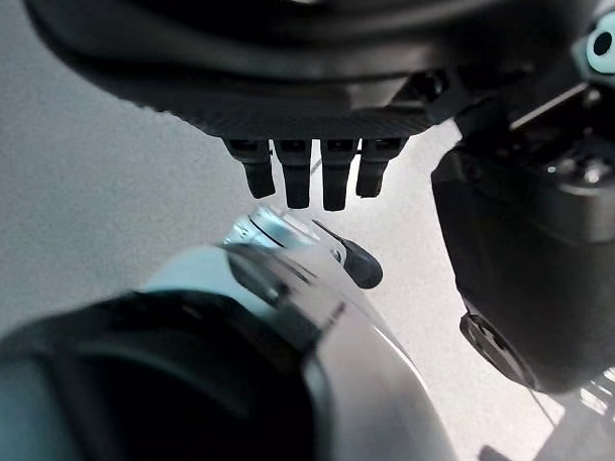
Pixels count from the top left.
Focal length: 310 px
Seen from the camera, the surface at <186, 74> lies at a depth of 5 cm.
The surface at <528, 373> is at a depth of 13 cm.
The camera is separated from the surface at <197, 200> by 63 cm.
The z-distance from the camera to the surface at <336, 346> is 18 cm.
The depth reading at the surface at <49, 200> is 64 cm.
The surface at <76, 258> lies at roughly 63 cm from the camera.
